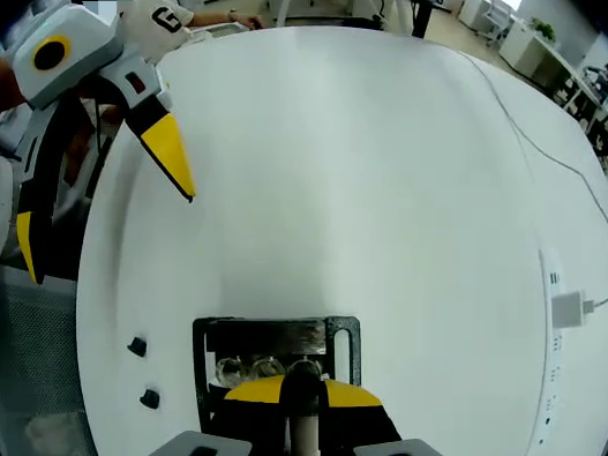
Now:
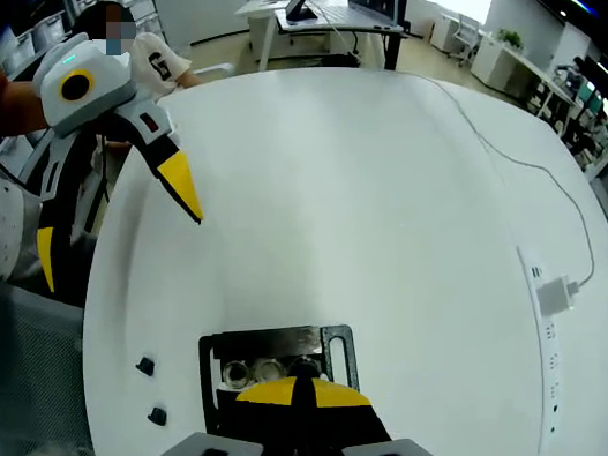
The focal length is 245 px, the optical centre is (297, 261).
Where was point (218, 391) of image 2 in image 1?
[210, 384]
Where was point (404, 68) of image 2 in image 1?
[432, 38]
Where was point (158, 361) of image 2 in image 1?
[151, 343]
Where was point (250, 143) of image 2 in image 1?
[259, 103]
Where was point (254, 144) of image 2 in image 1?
[263, 105]
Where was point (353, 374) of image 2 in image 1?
[356, 371]
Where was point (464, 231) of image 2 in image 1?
[487, 224]
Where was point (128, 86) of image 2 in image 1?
[112, 45]
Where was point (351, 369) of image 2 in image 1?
[354, 366]
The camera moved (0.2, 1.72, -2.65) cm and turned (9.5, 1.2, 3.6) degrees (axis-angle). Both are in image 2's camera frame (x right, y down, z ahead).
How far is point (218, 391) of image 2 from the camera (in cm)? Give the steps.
Same point in image 1: (210, 384)
Lens distortion: too large to triangulate
Depth by eye ≈ 15.0 cm
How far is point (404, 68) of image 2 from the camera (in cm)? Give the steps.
Same point in image 1: (432, 38)
Lens distortion: too large to triangulate
Depth by eye ≈ 170.6 cm
